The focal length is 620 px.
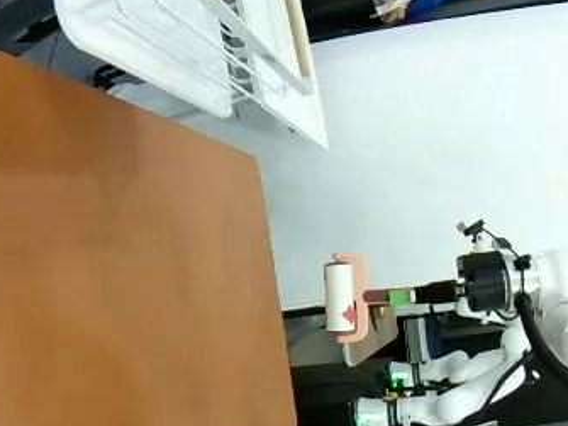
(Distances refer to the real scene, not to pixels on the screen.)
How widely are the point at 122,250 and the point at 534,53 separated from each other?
2.157 metres

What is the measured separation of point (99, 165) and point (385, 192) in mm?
1918

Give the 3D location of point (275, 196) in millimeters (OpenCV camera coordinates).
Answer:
(-34, -73, 2638)

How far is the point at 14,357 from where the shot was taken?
51.8 centimetres

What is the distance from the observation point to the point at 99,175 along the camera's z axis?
0.722 metres

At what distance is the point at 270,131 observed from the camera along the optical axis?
259.0 cm

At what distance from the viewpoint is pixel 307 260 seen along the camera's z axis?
262.1cm

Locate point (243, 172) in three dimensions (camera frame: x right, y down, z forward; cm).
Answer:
(-7.9, -8.1, 121.0)

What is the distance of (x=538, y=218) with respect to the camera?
7.832ft

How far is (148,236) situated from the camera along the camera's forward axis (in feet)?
2.630

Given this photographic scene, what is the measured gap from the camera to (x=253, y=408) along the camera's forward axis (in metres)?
1.026

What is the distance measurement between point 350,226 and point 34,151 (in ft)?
6.679

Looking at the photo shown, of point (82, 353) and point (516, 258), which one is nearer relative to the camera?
point (82, 353)

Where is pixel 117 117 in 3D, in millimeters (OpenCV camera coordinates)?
(-218, -130, 795)

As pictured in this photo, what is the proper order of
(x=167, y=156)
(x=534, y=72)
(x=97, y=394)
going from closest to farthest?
(x=97, y=394) → (x=167, y=156) → (x=534, y=72)

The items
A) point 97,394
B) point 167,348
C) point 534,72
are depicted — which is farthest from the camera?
point 534,72

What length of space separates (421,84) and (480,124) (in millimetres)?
291

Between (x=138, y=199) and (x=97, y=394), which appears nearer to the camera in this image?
(x=97, y=394)

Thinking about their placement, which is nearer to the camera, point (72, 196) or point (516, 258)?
point (72, 196)

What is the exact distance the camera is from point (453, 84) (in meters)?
2.438

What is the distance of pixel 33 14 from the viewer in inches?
58.07

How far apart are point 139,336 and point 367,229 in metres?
1.902

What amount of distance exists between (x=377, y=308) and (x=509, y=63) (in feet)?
5.789
